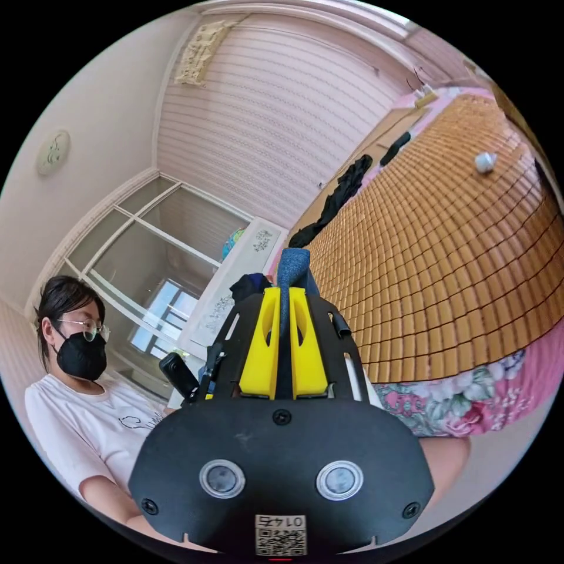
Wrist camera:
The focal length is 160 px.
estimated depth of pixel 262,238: 214.6 centimeters
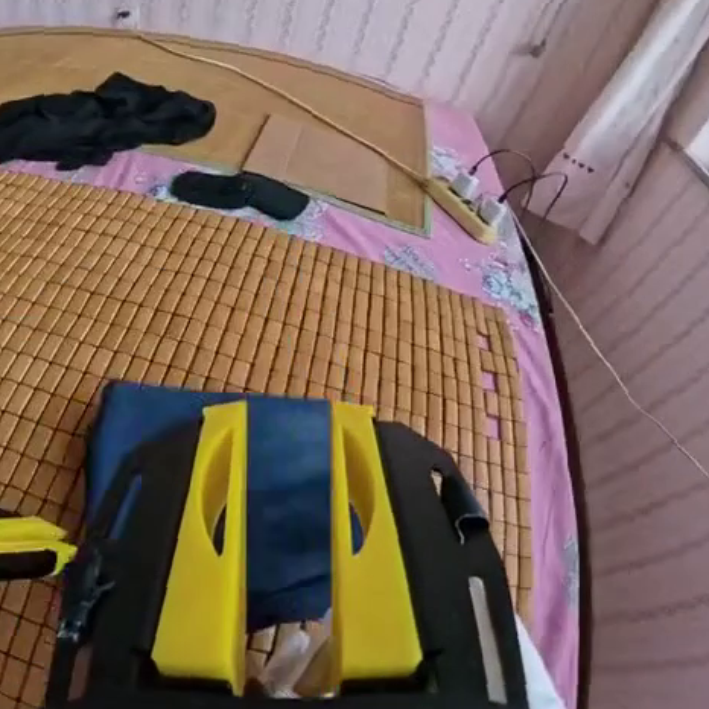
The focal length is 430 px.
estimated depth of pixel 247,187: 72.8 centimeters
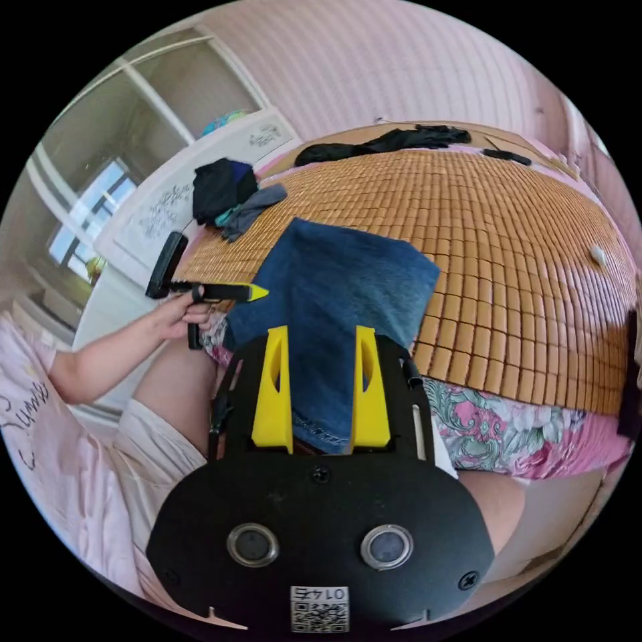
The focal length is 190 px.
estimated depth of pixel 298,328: 30.7 centimeters
